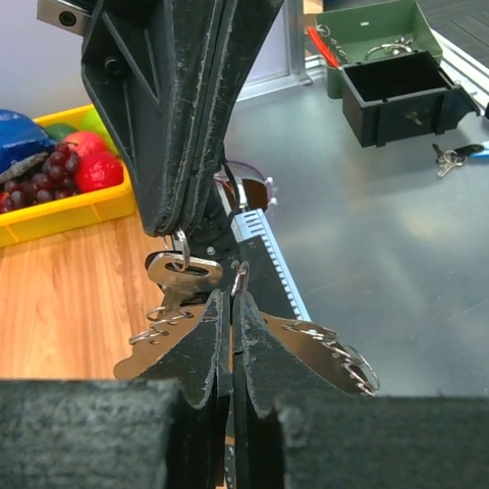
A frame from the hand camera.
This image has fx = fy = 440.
Prompt: Can you estimate how wide the black box at pixel column 402, row 99 actually is, in cm? Tell me briefly.
Response: The black box at pixel column 402, row 99: about 16.4 centimeters.

Prompt: depth of the black box at pixel column 402, row 99
In cm, please. Tell me briefly.
Response: I'd estimate 60.4 centimeters.

Prompt: Depth reading at the green box at pixel column 361, row 28, in cm? Tell me briefly.
Response: Roughly 83.8 centimeters.

Prompt: Could you work out the distance between the green box at pixel column 361, row 28 and the black box at pixel column 402, row 99, in cm? Tell me briefly.
Response: Just about 31.9 centimeters.

